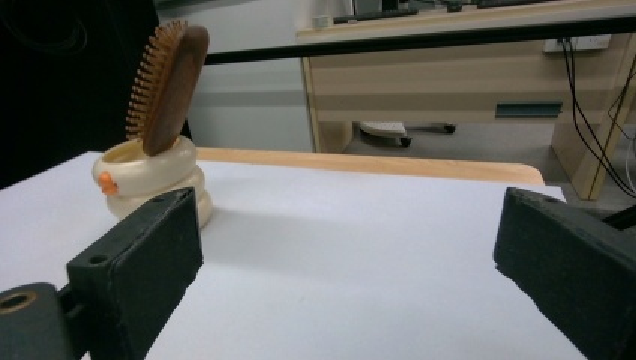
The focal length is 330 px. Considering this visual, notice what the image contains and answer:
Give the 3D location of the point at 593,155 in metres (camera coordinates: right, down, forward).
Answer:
(1.066, -0.094, 1.248)

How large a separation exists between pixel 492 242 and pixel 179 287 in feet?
0.941

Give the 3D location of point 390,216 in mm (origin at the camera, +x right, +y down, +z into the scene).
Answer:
(78, 40, 347)

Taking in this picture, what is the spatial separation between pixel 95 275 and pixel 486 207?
1.166ft

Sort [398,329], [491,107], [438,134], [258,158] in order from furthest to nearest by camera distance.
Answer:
[438,134] → [491,107] → [258,158] → [398,329]

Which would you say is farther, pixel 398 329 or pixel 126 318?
pixel 398 329

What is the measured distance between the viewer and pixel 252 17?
1.418m

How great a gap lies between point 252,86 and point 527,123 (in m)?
1.209

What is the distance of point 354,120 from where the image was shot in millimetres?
1540

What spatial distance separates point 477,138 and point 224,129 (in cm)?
148.4

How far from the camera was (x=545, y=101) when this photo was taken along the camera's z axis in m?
1.207

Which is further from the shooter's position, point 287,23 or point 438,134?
point 438,134

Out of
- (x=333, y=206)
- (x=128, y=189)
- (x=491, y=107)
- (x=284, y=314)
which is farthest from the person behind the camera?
(x=491, y=107)

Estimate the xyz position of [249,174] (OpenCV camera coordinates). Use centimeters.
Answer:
(-10.0, -0.7, 48.3)

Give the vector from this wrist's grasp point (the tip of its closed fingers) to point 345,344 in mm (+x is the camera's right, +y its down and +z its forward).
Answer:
(11, 107, 111)

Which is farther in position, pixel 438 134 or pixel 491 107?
pixel 438 134

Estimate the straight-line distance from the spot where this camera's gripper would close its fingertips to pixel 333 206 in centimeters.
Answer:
26.8

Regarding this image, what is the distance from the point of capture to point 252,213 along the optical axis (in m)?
0.388

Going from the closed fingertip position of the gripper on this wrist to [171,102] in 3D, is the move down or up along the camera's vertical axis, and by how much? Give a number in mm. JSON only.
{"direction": "up", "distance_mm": 75}

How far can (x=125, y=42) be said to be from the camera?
1393 millimetres

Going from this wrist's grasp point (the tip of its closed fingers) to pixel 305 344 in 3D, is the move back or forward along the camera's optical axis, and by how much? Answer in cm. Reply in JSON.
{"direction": "forward", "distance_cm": 11.6}

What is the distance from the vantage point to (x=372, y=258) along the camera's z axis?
0.965 ft

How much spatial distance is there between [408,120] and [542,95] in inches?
19.57

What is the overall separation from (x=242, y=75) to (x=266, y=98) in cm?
15.8

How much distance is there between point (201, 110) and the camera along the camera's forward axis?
5.848 ft

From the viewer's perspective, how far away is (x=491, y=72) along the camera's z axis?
122.6cm

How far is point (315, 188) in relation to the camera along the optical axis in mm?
423
